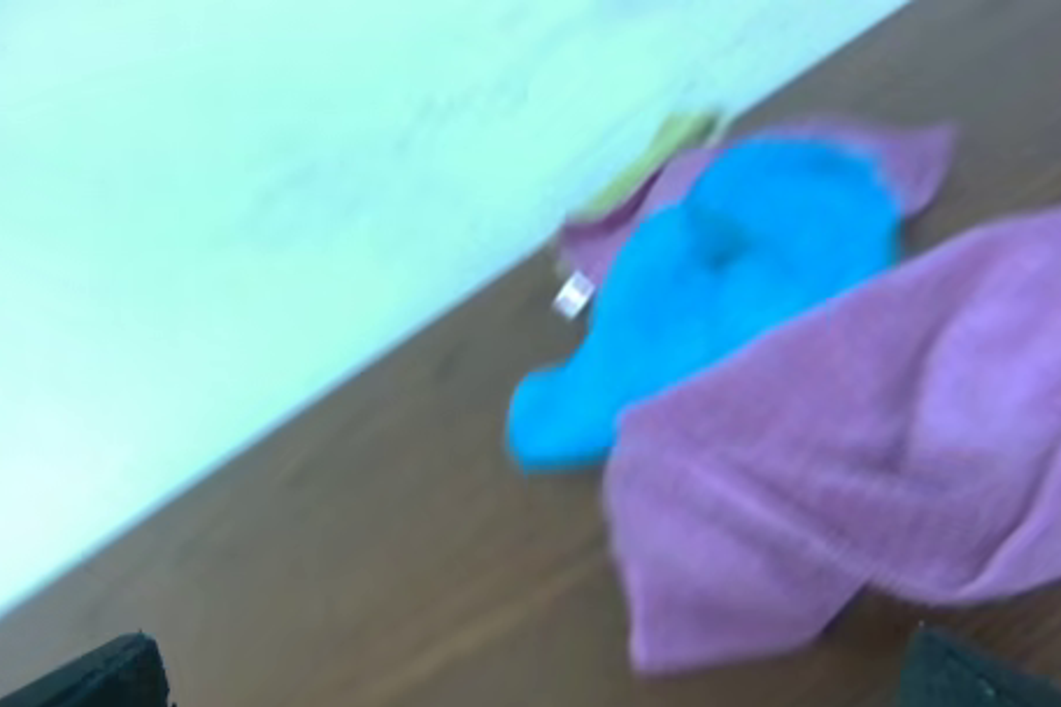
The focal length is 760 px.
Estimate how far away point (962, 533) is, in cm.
24.5
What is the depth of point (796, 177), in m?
0.347
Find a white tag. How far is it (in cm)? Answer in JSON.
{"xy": [571, 298], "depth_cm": 52.0}
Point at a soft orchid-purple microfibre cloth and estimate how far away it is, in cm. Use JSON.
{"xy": [990, 417], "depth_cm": 27.5}
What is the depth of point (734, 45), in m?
0.597
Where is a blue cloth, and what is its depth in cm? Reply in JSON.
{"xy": [773, 236], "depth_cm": 35.1}
